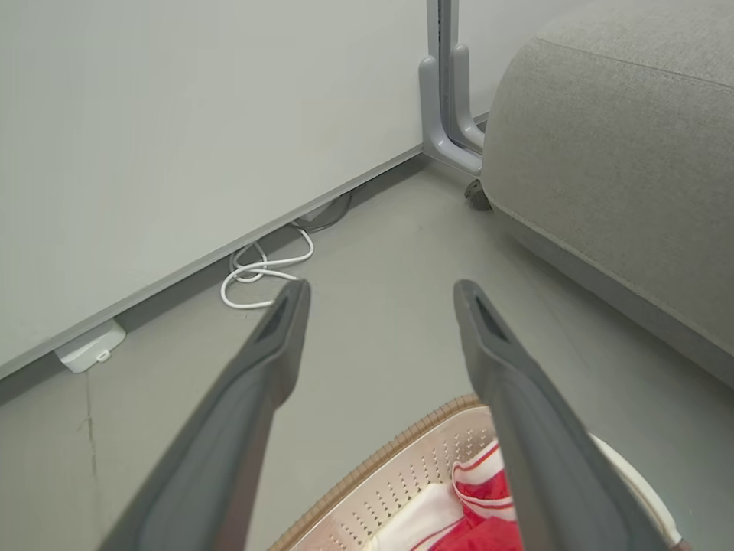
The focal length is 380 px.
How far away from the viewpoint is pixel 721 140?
10.83 inches

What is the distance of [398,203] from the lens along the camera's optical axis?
787 mm

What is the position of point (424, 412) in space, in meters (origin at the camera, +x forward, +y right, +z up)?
(0.490, 0.076, -0.178)

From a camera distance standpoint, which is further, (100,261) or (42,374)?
(42,374)

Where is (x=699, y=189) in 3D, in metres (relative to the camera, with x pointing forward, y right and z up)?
(0.299, 0.291, 0.075)

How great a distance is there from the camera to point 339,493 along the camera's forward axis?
301 mm

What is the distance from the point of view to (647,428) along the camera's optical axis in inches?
16.69

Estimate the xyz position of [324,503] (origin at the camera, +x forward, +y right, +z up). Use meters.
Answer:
(0.298, -0.033, -0.177)

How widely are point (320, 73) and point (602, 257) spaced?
0.483 meters

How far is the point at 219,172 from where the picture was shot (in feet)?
1.899

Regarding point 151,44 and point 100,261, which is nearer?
point 151,44

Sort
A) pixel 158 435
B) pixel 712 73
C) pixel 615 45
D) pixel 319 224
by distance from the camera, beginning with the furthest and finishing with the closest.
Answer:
pixel 319 224 → pixel 158 435 → pixel 615 45 → pixel 712 73

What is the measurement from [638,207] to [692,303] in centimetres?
11.3

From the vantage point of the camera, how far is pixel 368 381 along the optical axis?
21.02 inches

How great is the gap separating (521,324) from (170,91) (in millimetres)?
578

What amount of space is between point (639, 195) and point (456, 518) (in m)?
0.370

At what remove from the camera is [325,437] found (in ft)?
1.618

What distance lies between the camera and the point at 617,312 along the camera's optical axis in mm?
528

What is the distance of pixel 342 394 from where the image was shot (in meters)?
0.528

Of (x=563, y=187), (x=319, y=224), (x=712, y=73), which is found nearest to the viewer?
(x=712, y=73)

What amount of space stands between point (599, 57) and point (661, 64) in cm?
6.0

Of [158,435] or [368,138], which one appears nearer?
[158,435]

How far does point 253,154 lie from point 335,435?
1.412 feet
